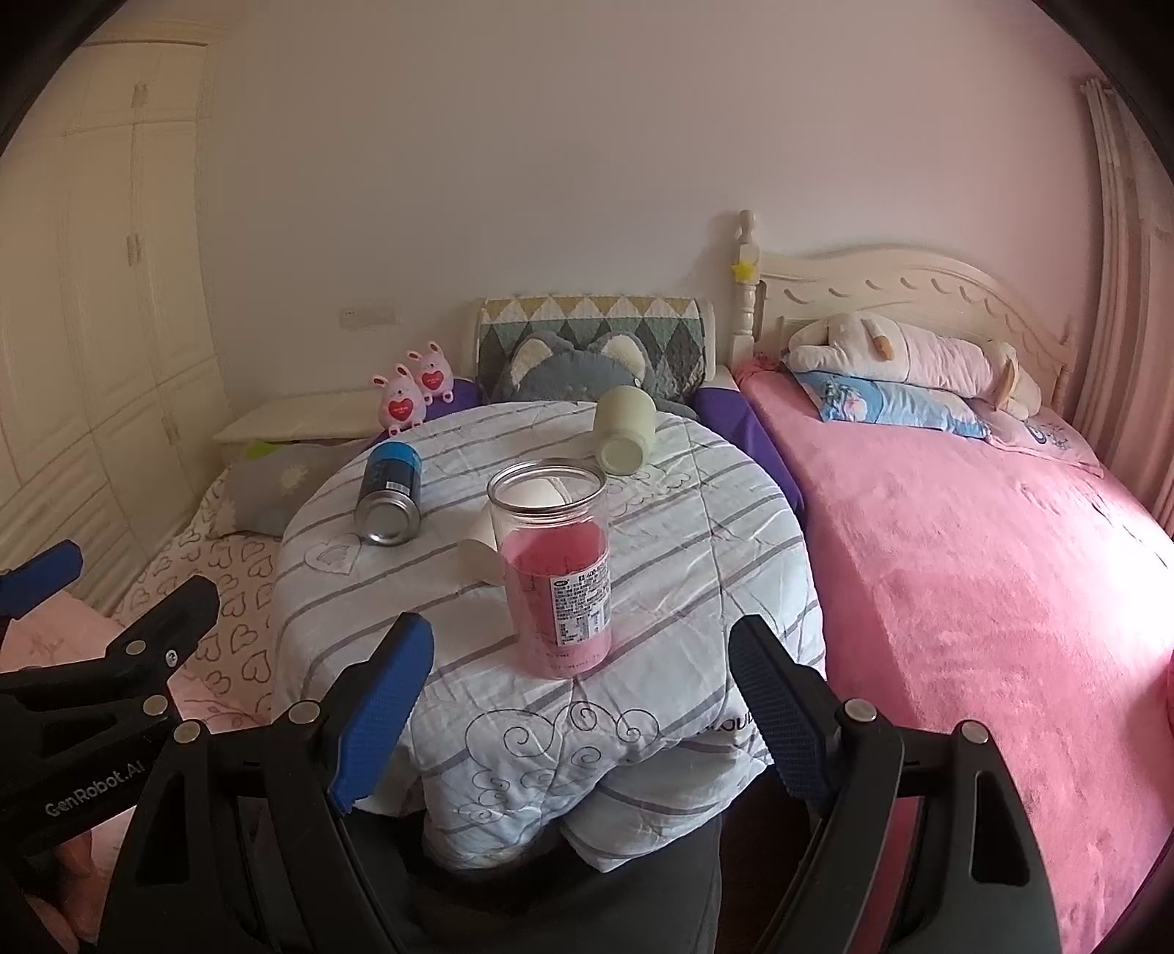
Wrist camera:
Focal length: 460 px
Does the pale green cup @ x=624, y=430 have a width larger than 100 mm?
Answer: No.
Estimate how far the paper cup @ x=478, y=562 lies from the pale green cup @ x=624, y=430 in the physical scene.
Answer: 224 mm.
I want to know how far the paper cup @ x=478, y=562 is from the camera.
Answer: 357 mm.
